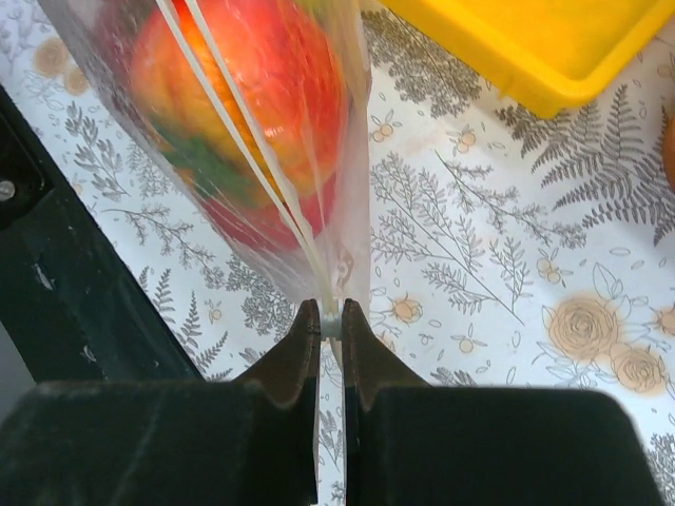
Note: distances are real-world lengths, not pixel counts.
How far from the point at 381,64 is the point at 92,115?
0.851ft

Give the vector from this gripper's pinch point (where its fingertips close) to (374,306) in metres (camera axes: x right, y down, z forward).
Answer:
(0.028, 0.016, 0.153)

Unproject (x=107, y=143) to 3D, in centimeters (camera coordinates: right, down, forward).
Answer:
(-20.3, -10.0, 36.2)

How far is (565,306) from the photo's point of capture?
0.279m

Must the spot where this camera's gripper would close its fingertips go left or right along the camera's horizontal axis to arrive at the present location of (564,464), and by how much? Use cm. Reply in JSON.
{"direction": "right", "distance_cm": 1.8}

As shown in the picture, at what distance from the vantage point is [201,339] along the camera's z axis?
0.323m

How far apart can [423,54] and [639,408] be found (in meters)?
0.290

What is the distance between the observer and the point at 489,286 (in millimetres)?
289

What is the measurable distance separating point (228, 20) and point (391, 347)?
0.763 feet

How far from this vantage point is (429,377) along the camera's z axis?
289 millimetres

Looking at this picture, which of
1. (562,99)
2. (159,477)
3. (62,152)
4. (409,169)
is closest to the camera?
(159,477)

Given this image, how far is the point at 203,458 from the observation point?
0.030 meters

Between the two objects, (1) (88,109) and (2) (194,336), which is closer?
(2) (194,336)

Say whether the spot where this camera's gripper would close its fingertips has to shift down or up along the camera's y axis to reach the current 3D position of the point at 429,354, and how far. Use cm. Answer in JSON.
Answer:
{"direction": "down", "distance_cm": 4.9}

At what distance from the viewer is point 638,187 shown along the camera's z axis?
28.0 cm

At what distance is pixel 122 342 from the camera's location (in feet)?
1.102

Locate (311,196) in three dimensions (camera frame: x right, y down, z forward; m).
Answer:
(-0.009, -0.021, 0.142)

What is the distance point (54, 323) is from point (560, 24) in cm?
46.7

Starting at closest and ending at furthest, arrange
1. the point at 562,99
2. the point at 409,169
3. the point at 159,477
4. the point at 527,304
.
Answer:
the point at 159,477
the point at 562,99
the point at 527,304
the point at 409,169

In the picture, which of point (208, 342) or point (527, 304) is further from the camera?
point (208, 342)

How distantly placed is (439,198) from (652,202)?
5.55 inches

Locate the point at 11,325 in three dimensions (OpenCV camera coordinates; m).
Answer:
(-0.285, 0.059, 0.357)

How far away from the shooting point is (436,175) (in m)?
0.306

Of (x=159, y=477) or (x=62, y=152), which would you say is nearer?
(x=159, y=477)

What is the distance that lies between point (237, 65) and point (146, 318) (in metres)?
0.271

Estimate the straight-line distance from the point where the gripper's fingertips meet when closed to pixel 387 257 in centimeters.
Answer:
16.1

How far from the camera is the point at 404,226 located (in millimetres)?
305
